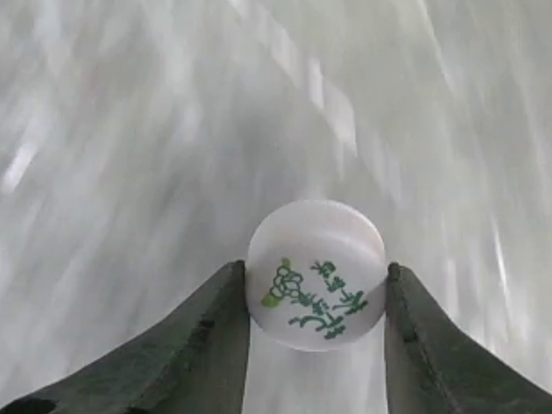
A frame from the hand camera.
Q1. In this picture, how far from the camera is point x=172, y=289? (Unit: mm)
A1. ~231 millimeters.

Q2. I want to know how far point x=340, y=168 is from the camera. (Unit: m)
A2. ~0.213 meters.

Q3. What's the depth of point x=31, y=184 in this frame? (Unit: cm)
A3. ~21.7 centimeters.

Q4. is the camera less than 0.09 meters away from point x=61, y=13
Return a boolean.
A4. False

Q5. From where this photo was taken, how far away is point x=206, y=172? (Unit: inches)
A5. ~8.4 inches.

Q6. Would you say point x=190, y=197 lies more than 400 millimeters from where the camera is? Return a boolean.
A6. False

